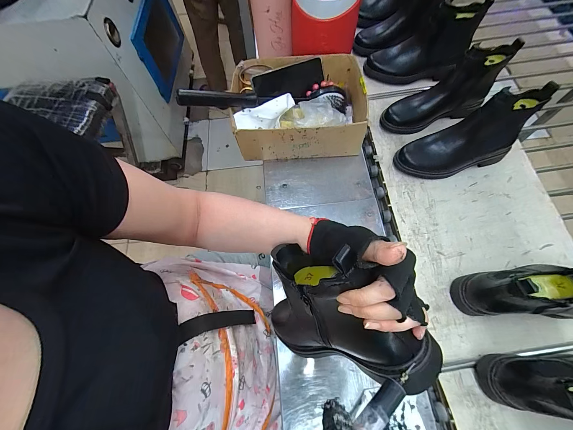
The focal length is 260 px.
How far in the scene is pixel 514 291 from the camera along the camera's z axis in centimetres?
35.9

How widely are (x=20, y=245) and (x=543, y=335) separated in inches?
27.84

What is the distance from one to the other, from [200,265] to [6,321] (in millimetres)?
304

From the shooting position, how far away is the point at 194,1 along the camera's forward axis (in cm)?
127.7

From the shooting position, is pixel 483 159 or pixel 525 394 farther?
pixel 483 159

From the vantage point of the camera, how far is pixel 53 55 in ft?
2.91

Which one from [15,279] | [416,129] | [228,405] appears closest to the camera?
[15,279]

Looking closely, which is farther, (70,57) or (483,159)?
(70,57)

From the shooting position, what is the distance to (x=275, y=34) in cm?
60.8

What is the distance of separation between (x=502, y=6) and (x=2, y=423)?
129.6cm

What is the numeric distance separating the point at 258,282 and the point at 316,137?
1.014ft

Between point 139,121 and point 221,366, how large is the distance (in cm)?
116.5

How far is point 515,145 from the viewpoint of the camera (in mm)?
595

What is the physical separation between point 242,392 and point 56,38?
1.21 m

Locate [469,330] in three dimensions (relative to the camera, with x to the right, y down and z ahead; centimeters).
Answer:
(32.7, 20.7, 45.9)

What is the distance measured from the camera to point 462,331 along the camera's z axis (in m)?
0.46

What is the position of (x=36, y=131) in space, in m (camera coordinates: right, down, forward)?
(-0.159, -0.053, 0.164)

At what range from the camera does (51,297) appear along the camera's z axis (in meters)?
0.16

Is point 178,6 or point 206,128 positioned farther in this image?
point 178,6

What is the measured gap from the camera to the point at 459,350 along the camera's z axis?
450mm

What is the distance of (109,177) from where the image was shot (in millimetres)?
212

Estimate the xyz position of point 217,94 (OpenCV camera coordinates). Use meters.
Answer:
(-0.132, -0.230, 0.491)

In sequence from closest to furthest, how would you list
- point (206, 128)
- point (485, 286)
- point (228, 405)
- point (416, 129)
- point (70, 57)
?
point (228, 405) → point (485, 286) → point (416, 129) → point (70, 57) → point (206, 128)
